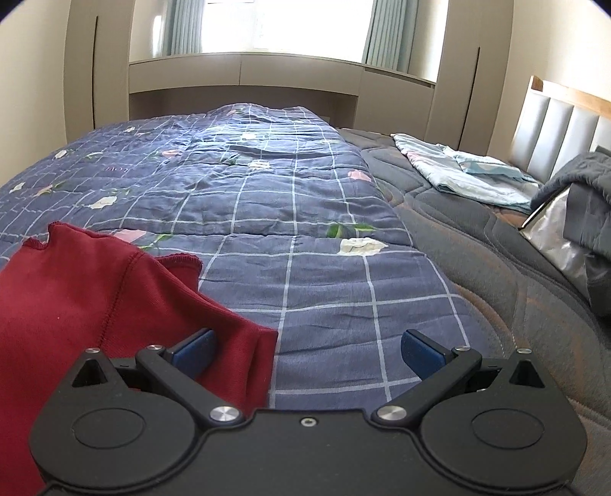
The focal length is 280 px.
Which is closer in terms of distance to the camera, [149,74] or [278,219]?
[278,219]

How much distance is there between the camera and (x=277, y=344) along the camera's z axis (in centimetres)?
17.5

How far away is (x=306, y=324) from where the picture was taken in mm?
191

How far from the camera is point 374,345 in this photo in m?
0.18

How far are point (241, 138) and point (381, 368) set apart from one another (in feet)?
2.03

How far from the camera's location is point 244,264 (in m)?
0.24

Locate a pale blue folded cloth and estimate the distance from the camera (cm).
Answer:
[470, 171], 74.7 cm

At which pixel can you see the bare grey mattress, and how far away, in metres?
(477, 244), 0.394 metres

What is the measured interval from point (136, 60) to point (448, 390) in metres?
1.88

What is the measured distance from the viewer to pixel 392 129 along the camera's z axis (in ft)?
4.98

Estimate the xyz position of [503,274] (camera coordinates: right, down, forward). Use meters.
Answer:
(0.272, 0.019, 0.336)

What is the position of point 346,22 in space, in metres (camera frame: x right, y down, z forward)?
(0.261, -1.689, 1.480)

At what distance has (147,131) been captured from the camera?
2.382ft

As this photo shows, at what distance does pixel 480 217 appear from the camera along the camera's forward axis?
19.68 inches

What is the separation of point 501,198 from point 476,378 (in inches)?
28.12

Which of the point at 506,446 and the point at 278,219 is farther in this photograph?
the point at 278,219

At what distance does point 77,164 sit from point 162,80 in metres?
1.13

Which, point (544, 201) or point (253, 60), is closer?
point (544, 201)

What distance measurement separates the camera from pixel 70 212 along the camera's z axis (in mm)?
300
